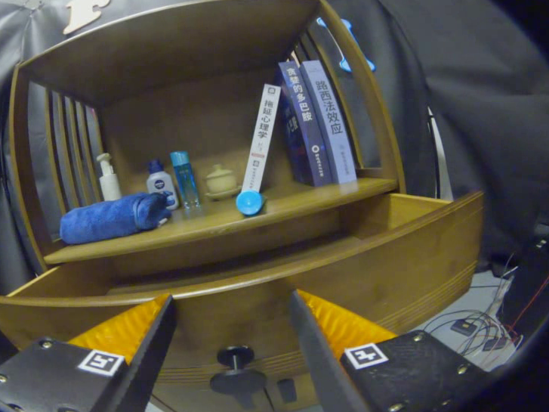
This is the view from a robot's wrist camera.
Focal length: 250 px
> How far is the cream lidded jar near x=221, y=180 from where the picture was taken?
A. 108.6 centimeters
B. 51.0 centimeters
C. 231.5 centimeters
B
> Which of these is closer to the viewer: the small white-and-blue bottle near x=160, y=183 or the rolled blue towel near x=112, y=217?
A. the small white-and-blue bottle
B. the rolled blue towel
B
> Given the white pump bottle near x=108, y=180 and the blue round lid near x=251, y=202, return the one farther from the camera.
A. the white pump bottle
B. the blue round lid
A
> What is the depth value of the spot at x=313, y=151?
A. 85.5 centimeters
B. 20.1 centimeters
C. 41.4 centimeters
C
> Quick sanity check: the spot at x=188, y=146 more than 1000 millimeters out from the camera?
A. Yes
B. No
B
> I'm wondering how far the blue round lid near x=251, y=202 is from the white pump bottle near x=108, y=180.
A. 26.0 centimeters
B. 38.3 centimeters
B
